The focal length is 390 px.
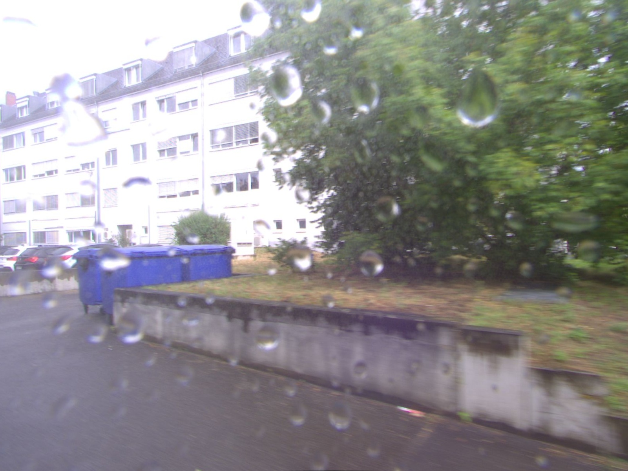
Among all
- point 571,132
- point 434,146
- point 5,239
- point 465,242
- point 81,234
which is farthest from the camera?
point 5,239

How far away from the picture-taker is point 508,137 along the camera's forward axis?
506 centimetres

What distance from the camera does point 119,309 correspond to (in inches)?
244

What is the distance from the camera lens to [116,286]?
6.63 metres

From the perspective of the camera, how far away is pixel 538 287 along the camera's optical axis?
222 inches

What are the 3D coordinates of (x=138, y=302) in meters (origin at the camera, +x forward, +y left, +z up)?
(5.87, 2.62, -0.97)

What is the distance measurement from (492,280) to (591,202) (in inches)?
94.1

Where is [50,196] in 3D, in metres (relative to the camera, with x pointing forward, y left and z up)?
(36.14, 23.94, 3.36)

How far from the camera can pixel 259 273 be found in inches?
356

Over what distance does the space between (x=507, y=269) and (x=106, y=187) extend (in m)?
32.7

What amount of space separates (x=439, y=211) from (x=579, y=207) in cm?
190

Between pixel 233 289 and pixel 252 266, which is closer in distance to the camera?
pixel 233 289

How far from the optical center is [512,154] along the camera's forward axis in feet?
14.6

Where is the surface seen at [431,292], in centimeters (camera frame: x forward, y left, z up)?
(510, -158, -74)

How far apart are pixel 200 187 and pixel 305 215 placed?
8.70m

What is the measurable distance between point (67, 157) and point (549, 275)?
39021mm

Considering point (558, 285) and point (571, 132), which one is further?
point (558, 285)

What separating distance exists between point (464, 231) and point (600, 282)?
8.84 ft

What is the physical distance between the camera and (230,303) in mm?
4735

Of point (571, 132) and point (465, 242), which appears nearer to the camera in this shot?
point (571, 132)

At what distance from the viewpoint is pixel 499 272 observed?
6962mm

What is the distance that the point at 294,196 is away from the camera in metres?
23.4

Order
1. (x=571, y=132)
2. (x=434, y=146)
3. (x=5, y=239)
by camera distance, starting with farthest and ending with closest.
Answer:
(x=5, y=239) > (x=434, y=146) > (x=571, y=132)
